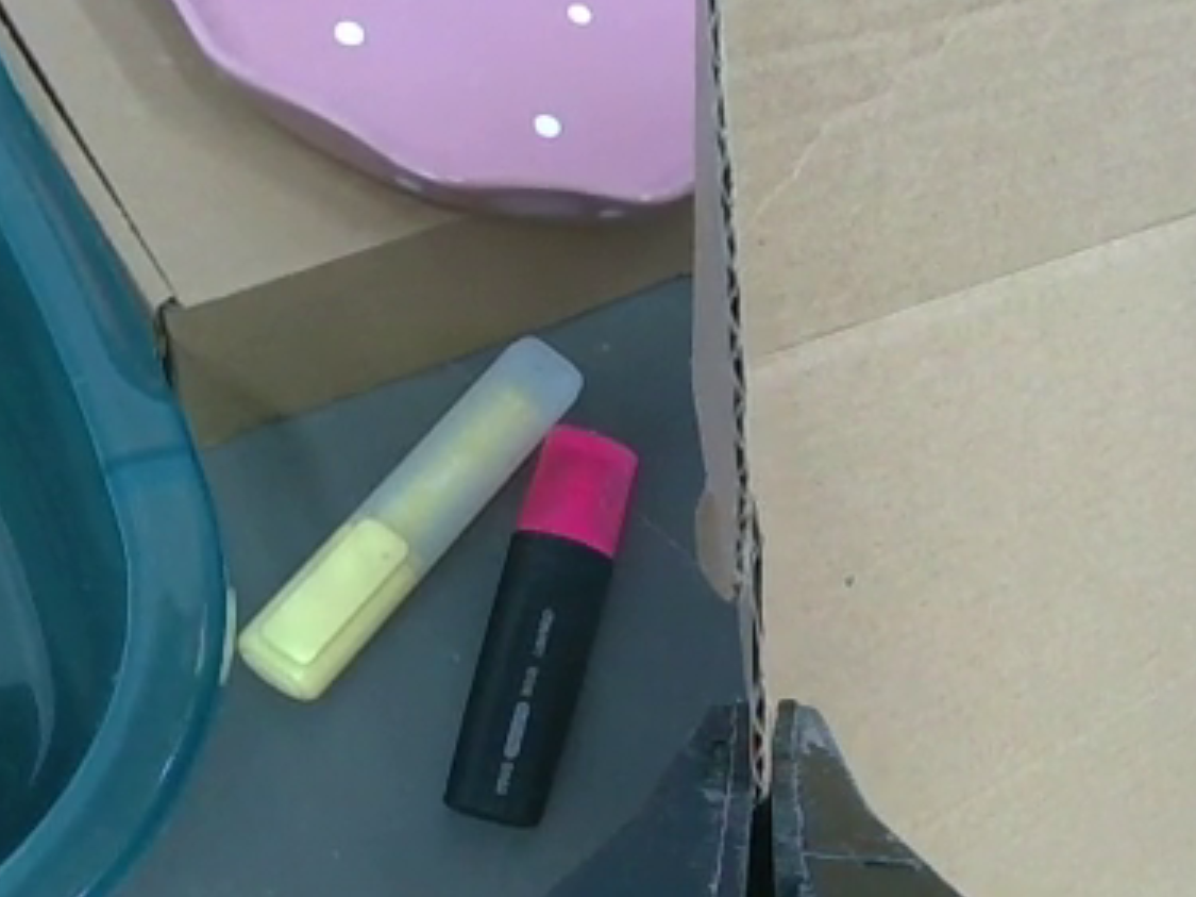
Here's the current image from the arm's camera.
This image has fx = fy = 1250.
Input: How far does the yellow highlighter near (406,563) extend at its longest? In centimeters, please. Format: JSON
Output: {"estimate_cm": 11.8}
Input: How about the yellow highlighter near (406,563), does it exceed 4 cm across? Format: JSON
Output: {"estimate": false}
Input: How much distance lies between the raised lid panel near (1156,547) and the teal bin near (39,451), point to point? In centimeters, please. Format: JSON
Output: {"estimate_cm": 22.5}
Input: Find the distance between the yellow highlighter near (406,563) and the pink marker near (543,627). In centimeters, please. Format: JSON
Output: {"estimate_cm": 3.8}
